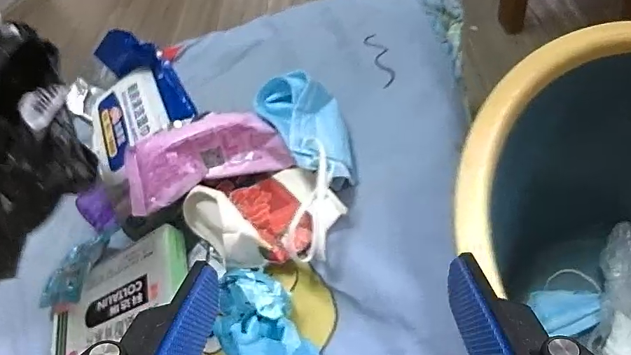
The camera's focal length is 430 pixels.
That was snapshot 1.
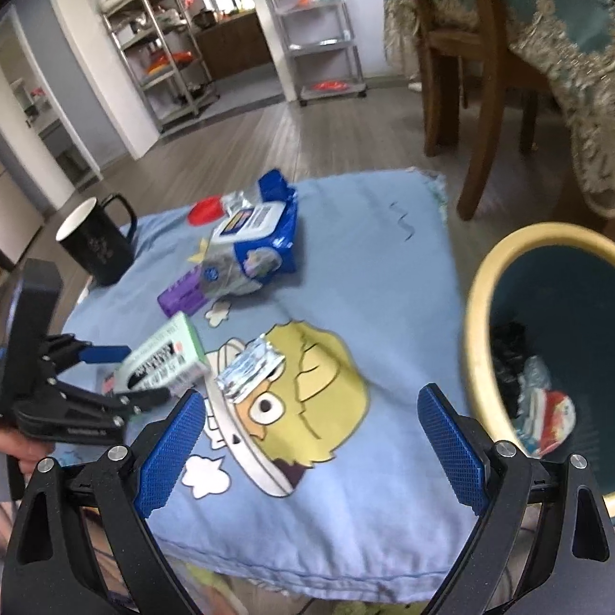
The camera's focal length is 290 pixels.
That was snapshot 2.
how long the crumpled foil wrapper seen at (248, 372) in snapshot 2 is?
59 millimeters
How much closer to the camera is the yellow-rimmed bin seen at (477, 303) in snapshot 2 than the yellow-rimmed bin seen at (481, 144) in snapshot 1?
32 millimeters
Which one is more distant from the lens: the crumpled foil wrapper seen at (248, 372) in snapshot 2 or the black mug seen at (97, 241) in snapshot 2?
The black mug
